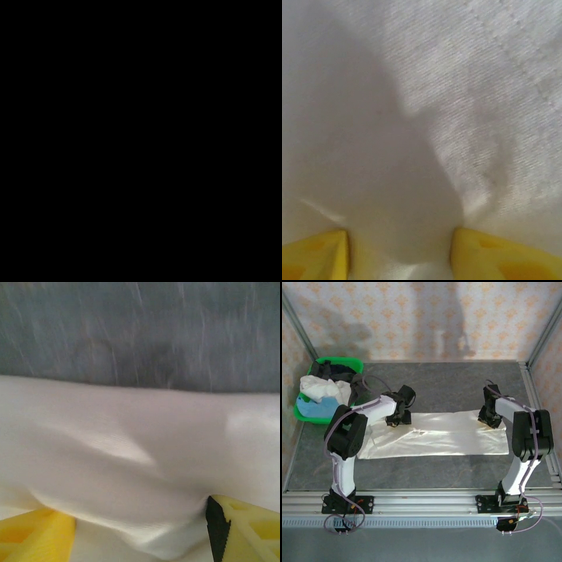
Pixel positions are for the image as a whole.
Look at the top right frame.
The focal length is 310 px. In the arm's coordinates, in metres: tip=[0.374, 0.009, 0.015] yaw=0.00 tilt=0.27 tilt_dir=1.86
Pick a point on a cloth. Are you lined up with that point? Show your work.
Cloth: at (445, 96)
Spot straight below the gripper: (402, 241)
Gap right in the picture ≈ 0.011 m
Gap up in the picture ≈ 0.044 m
Picture right, in the arm's axes = (cos(yaw), sin(yaw)) = (cos(0.00), sin(0.00)) = (1.000, 0.000)
Picture up, in the arm's axes = (-sin(yaw), cos(yaw)) = (0.000, 1.000)
Move = gap right × picture right + gap up × picture up = 0.011 × (1.000, 0.000) + 0.044 × (0.000, 1.000) = (0.011, 0.044) m
Target = tip + move = (0.374, 0.009) + (0.011, 0.044) = (0.385, 0.053) m
Distance to move = √(0.011² + 0.044²) = 0.045 m
Lined up (within 0.02 m)? 0.045 ≥ 0.02, so no
